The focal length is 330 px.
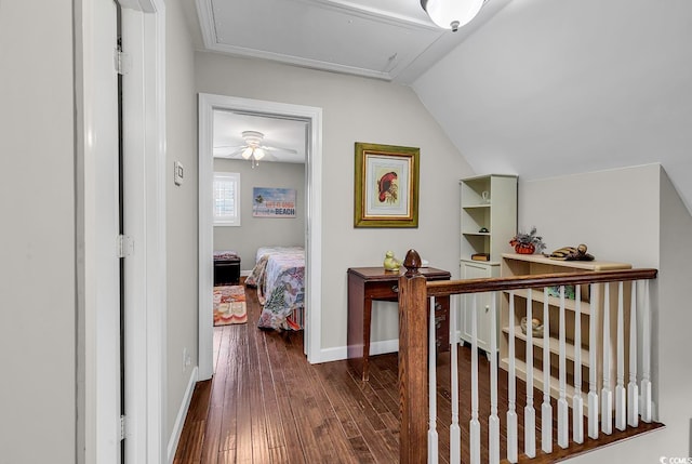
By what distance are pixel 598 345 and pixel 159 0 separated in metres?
3.14

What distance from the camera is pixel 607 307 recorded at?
1.84 meters

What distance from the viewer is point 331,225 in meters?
2.85

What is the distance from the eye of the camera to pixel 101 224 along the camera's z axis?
109 centimetres

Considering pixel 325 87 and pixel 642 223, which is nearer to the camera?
pixel 642 223

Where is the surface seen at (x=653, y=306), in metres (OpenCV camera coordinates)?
(1.90, 0.46, 2.03)

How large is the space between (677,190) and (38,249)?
2986 mm

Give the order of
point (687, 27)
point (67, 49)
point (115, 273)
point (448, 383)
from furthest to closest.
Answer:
point (448, 383)
point (687, 27)
point (115, 273)
point (67, 49)

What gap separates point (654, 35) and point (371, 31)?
154 cm

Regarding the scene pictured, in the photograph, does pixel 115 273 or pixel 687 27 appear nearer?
pixel 115 273

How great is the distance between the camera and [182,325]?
1955mm

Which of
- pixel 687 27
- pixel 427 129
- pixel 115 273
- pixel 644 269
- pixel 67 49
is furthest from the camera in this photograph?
pixel 427 129

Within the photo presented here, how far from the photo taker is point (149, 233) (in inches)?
54.1

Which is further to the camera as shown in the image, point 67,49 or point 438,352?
point 438,352

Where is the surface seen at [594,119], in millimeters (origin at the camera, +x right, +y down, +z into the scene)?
(1608, -729, 2131)

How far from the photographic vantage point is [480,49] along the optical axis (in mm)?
2301

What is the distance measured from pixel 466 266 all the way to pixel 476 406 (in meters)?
1.89

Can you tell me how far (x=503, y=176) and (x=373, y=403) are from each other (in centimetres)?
218

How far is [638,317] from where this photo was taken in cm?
210

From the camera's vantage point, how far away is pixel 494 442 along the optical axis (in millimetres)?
1495

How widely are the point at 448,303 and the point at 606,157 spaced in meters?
1.57

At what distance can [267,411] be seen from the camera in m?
2.07

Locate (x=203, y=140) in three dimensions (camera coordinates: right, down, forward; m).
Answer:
(-1.06, -0.69, 2.46)
